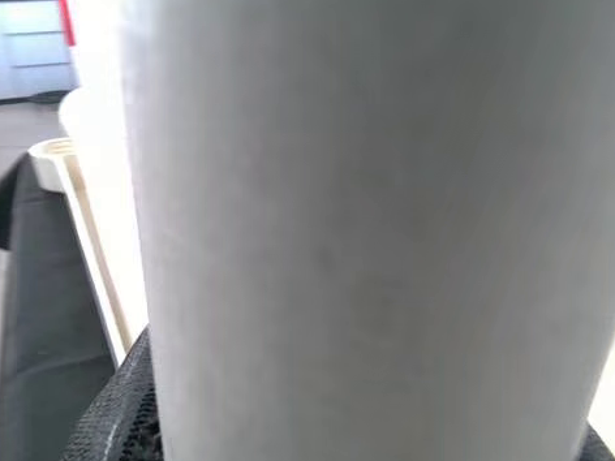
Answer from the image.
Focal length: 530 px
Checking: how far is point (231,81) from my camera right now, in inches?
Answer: 1.8in from the camera.
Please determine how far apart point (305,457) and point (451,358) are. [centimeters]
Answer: It comes to 1.9cm.
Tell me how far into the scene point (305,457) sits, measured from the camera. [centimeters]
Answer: 5.6cm or so.
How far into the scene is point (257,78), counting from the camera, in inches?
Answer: Maybe 1.8in.
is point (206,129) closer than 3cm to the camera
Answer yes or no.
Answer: No.
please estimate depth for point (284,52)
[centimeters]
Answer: It's 4.4cm away.
